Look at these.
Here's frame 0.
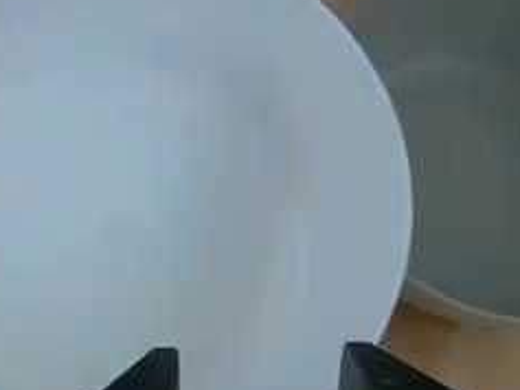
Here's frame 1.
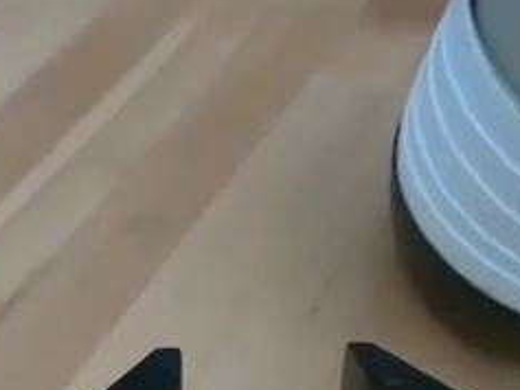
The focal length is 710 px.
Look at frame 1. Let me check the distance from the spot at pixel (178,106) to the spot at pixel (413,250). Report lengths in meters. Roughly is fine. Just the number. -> 0.16
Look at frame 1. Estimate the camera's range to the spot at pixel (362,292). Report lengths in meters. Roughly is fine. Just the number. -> 0.35
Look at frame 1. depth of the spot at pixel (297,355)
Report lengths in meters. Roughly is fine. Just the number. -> 0.32
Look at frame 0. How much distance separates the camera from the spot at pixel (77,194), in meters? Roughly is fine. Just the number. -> 0.24
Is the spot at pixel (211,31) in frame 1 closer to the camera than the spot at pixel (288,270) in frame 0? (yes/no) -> No.
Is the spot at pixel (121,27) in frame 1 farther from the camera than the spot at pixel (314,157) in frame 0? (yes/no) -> Yes.
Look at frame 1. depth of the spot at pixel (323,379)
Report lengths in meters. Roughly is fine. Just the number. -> 0.32
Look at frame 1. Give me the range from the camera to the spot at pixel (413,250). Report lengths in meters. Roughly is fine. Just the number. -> 0.36
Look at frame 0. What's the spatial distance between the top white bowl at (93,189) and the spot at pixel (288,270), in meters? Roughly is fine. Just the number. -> 0.07
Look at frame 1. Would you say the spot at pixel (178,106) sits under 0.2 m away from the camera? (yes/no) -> No.
